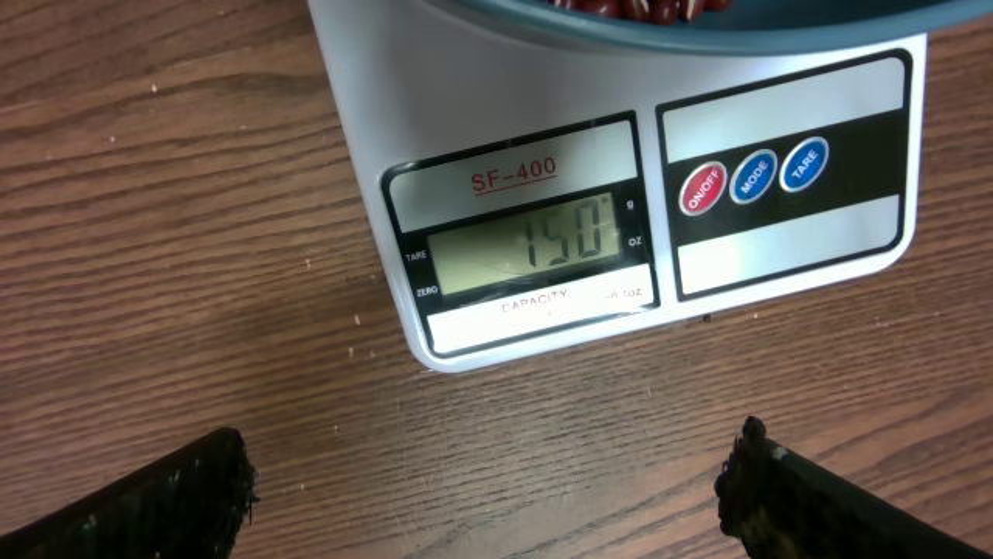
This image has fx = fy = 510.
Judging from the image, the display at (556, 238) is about 51 millimeters long.
